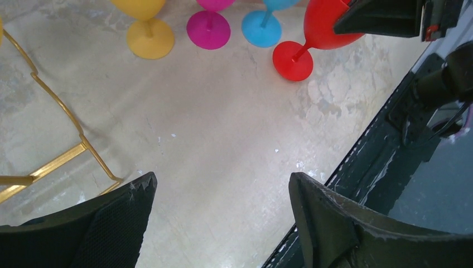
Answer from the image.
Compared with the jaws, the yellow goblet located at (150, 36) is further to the left in the image.
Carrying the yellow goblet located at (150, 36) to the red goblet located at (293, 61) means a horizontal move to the right in the frame.
